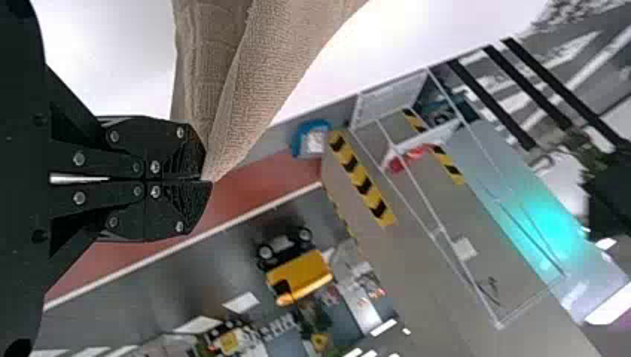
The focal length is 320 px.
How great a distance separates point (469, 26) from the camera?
1.926 feet

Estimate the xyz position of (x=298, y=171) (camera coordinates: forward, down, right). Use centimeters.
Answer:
(273.9, -4.5, -18.5)

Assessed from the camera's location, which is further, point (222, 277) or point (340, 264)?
point (340, 264)

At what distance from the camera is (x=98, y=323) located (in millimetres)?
3399

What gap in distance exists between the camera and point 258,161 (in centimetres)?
226.4

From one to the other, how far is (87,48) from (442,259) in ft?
6.83

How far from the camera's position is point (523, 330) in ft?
6.11

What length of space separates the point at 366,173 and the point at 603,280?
1.73m

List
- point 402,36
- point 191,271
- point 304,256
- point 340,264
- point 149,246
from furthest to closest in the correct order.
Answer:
point 340,264
point 304,256
point 191,271
point 149,246
point 402,36

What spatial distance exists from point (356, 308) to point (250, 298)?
6.31 meters

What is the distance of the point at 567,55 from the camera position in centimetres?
367.5

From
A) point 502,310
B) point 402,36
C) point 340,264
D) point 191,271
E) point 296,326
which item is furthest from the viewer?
point 296,326

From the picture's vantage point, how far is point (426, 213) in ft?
7.02

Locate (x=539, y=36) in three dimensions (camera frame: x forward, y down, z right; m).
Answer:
(2.895, -1.274, 1.982)

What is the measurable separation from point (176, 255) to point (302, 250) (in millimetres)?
1690

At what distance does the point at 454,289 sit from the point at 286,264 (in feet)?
7.83

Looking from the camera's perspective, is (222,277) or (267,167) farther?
(222,277)

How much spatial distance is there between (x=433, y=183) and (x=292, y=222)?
202.8 cm

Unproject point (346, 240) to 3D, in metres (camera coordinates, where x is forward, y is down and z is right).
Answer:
(6.604, 1.288, 0.524)

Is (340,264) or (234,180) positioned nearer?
(234,180)

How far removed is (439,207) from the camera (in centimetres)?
220.2

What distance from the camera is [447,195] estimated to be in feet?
7.36

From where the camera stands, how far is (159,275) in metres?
3.15
